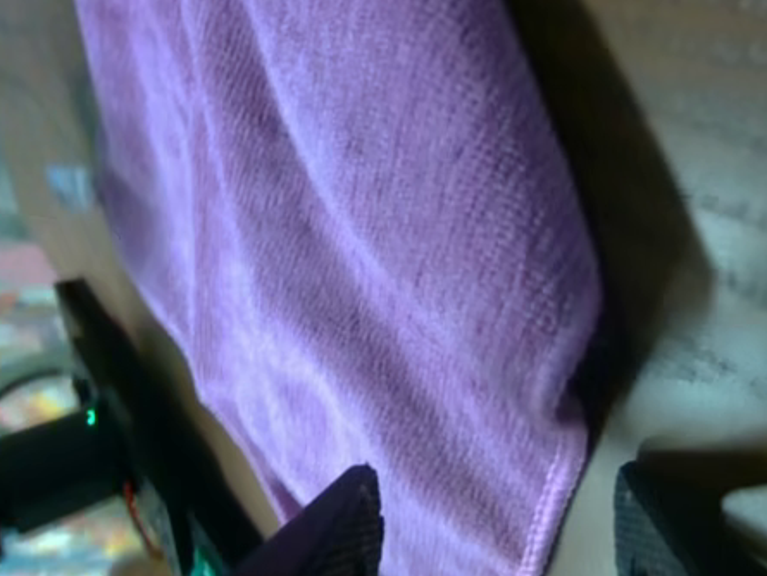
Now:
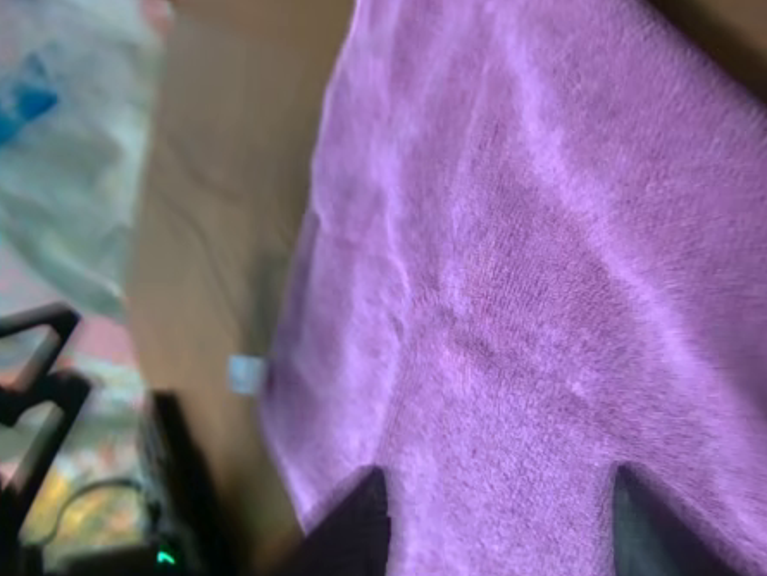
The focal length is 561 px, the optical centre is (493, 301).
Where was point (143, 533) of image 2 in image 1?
[76, 407]
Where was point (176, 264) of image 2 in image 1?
[31, 142]
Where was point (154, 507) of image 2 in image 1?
[81, 384]
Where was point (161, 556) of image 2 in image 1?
[91, 419]
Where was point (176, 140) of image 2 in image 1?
out of view
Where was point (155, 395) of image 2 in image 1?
[63, 285]
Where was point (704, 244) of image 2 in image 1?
out of view
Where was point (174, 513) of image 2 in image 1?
[95, 380]
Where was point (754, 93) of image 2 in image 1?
out of view
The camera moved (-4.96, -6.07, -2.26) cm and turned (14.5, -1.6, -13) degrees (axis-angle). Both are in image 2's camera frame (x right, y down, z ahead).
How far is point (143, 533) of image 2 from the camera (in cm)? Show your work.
In image 1: (76, 407)
Lens distortion: small
Corrected for the turn = (76, 407) rotated by (-14.5, 1.6, 13) degrees = (46, 456)
Parallax in x = 46 - 143 = -97 px
Pixels from centre = 46 - 493 = -447 px
Depth = (focal length · move right - pixels from centre · move ahead) / parallax = (561 · (-4.96) - (-447) · (-2.26)) / (-97) = (-2782.56 - 1010.22) / (-97) = -3792.78 / (-97) = 39.1 cm
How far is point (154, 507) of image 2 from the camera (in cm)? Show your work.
In image 1: (81, 384)
Lens distortion: small
Corrected for the turn = (81, 384) rotated by (-14.5, 1.6, 13) degrees = (60, 434)
Parallax in x = 60 - 154 = -94 px
Pixels from centre = 60 - 493 = -433 px
Depth = (focal length · move right - pixels from centre · move ahead) / parallax = (561 · (-4.96) - (-433) · (-2.26)) / (-94) = (-2782.56 - 978.58) / (-94) = -3761.14 / (-94) = 40.0 cm
